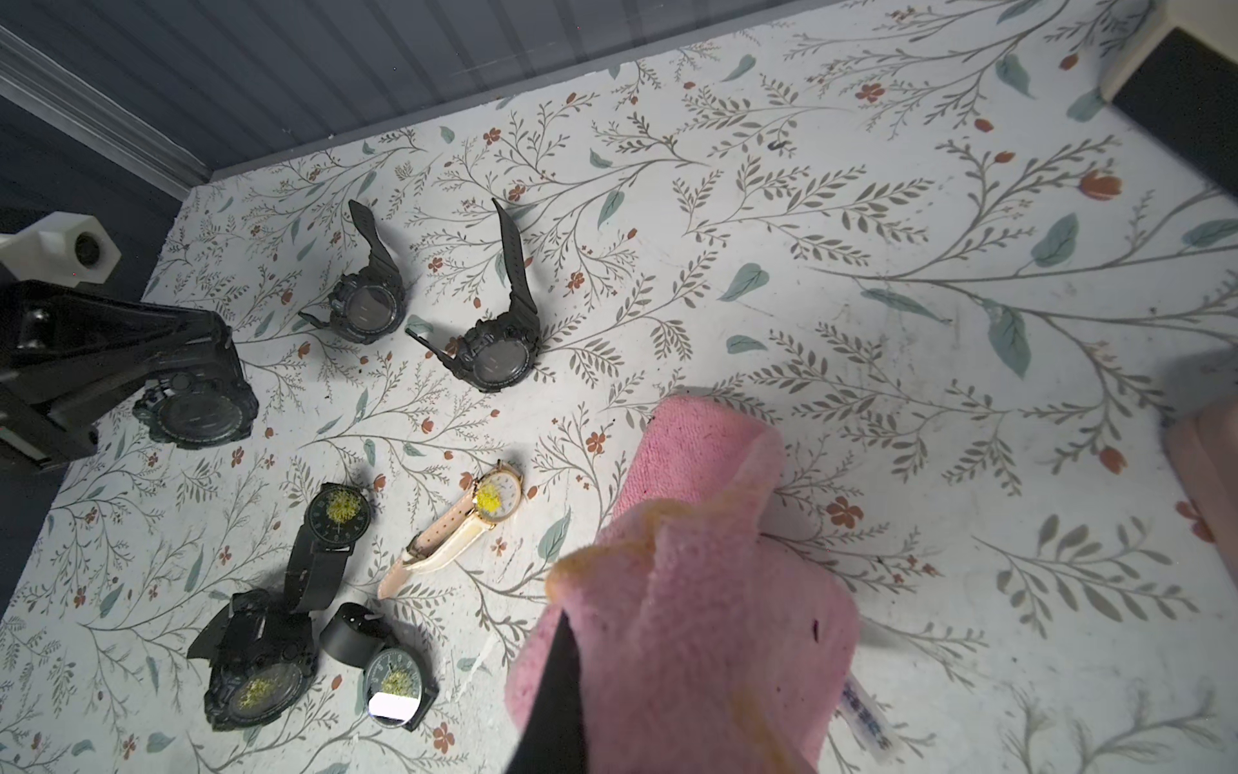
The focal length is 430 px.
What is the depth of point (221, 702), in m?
0.256
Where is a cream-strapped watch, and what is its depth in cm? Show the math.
Position in the image: (492, 498)
Opposite edges: (378, 590), (520, 476)
Span in pixels = sqrt((520 - 378)**2 + (590 - 476)**2) = 182 px
Physical span ~ 11.4 cm
Distance = focal length * physical span / span in pixels = 430 * 11.4 / 182 = 26.9 cm
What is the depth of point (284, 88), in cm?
49.8
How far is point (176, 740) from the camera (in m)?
0.319
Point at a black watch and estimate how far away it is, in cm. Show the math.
Position in the image: (358, 640)
Opposite edges: (330, 621), (424, 715)
Span in pixels = sqrt((424 - 330)**2 + (715 - 621)**2) = 133 px
Physical span ~ 7.7 cm
Distance = focal length * physical span / span in pixels = 430 * 7.7 / 133 = 24.9 cm
